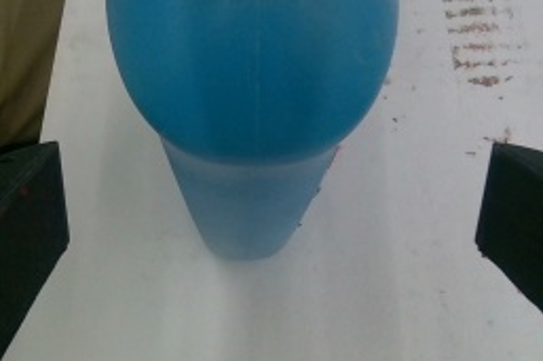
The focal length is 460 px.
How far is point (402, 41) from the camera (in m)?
0.258
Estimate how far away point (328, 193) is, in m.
0.228
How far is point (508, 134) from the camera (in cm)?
23.7
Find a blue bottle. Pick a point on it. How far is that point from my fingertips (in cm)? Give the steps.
Where the fingertips would meet: pixel (264, 161), depth ≈ 11.2 cm
Blue bottle: pixel (254, 58), depth ≈ 6.8 cm
Ahead = object depth - fingertip depth = 6.8 - 11.2 = -4.4 cm
Right of the fingertips ≈ -0.5 cm
Down from the fingertips ≈ -1.8 cm
Straight-line distance = sqrt(ahead^2 + right^2 + down^2) = sqrt((-4.4)^2 + (-0.5)^2 + (-1.8)^2) = 4.8 cm
